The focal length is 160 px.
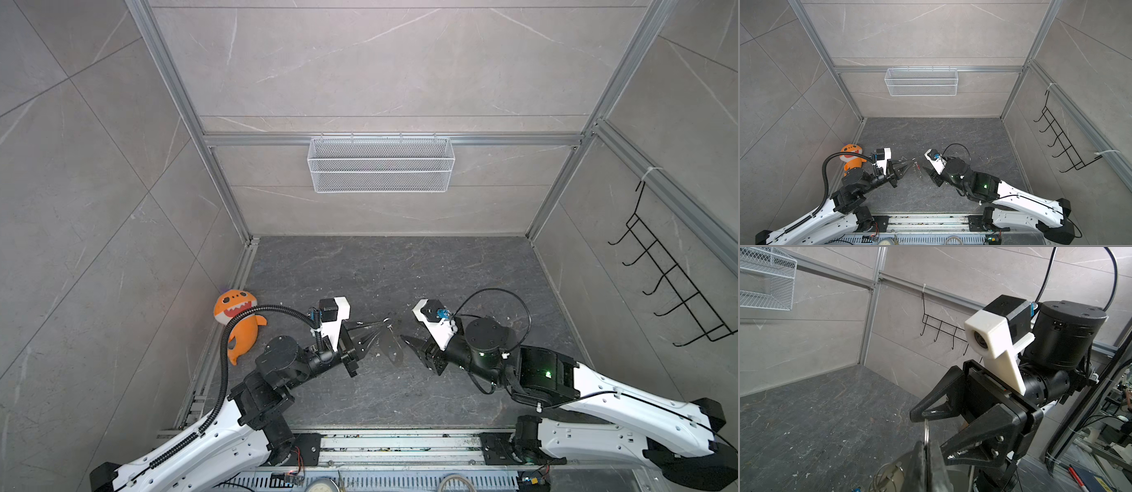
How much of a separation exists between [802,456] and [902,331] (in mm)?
606

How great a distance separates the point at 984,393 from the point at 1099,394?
2.174 feet

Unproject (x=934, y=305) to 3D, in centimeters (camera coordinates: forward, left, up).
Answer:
(74.7, 1.0, 28.6)

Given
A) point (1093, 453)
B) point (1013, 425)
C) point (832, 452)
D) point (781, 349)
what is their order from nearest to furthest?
point (1013, 425) < point (832, 452) < point (781, 349) < point (1093, 453)

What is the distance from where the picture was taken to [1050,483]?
2.076ft

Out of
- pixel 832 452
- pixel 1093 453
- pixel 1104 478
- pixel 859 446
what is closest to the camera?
pixel 832 452

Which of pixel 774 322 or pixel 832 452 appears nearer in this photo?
pixel 832 452

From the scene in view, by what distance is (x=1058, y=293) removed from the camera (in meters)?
0.588

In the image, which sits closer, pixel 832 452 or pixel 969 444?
pixel 969 444

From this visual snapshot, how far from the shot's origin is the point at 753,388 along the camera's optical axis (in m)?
0.511

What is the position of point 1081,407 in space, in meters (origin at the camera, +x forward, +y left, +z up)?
(0.624, -0.525, -0.127)

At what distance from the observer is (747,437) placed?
1.272 feet

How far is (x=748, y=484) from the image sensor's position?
32.1cm

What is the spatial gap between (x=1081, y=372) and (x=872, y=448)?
51.7 centimetres

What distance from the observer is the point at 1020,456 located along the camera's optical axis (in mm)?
173

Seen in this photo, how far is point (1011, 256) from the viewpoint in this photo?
0.606 meters

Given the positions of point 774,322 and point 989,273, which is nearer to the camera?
point 774,322

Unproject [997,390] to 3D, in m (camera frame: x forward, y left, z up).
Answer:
(0.167, -0.061, -0.019)

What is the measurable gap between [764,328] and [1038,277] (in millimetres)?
953

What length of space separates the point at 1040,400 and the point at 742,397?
77.1cm

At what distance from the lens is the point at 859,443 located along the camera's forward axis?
48.7 cm

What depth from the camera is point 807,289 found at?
0.542m

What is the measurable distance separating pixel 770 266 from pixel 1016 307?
2.014 ft
